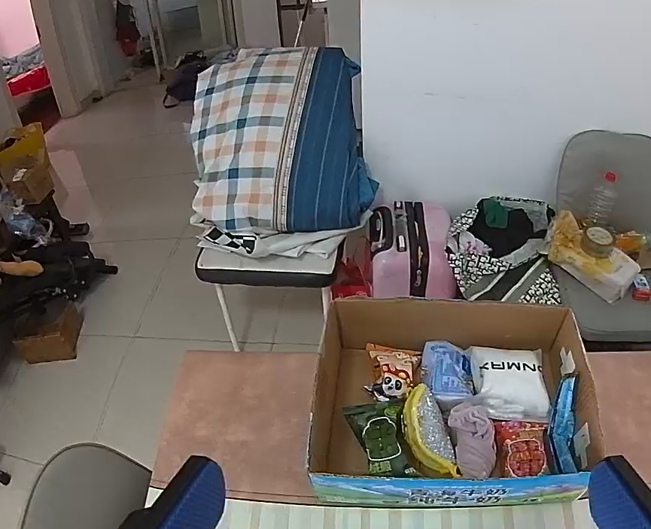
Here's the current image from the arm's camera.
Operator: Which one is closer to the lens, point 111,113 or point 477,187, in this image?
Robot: For point 111,113 versus point 477,187, closer to the camera is point 477,187.
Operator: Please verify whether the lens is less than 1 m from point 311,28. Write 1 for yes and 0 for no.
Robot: 0
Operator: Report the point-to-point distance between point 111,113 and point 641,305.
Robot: Between point 111,113 and point 641,305, the distance is 4.20 m.
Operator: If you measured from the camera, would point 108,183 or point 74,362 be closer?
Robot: Comparing point 108,183 with point 74,362, the nearer to the camera is point 74,362.
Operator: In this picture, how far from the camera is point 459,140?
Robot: Looking through the camera, point 459,140 is about 1.25 m away.
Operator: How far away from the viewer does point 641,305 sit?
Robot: Judging by eye, point 641,305 is 1.05 m from the camera.
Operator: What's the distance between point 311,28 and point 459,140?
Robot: From point 311,28 to point 459,140 it is 1.76 m.
